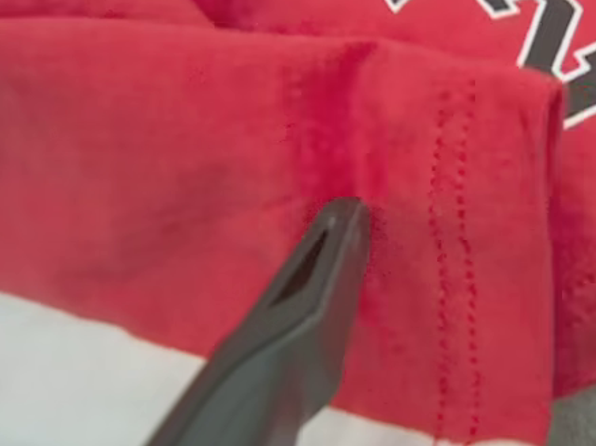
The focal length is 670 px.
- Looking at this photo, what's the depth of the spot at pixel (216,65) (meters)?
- 0.104 m
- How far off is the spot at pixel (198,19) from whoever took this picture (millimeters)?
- 114 mm
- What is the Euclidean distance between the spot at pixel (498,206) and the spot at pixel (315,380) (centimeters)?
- 3.5 cm
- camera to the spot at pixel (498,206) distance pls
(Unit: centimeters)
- 9.6 cm
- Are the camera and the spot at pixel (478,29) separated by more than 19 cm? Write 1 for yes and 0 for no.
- 0
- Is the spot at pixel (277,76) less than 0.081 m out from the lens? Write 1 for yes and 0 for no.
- 0
